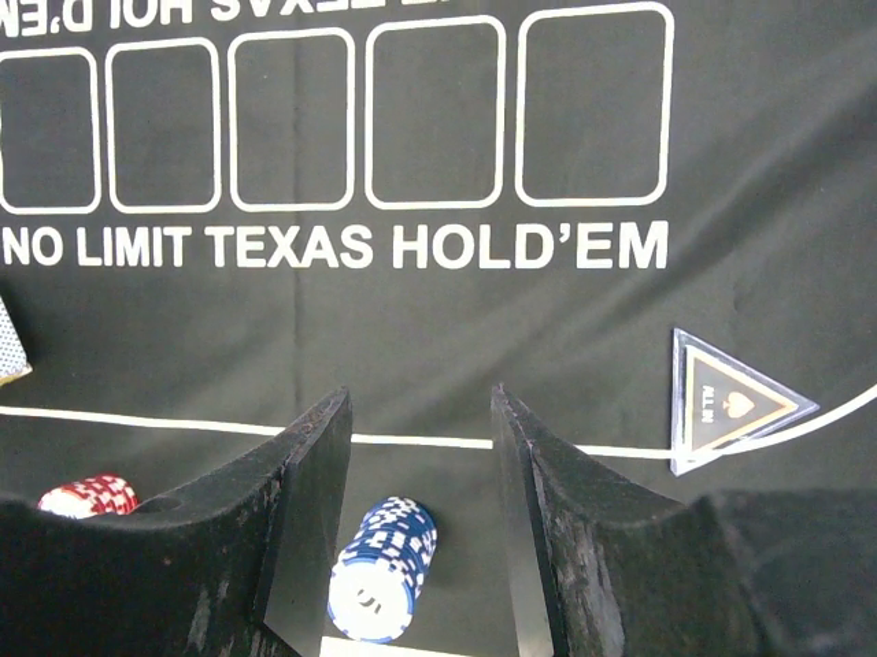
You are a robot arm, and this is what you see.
[request] gap between jaw tips and the red chip at x=96, y=496?
1) 9.9 centimetres 2) 6.0 centimetres 3) 26.5 centimetres 4) 16.2 centimetres
[reply] 3)
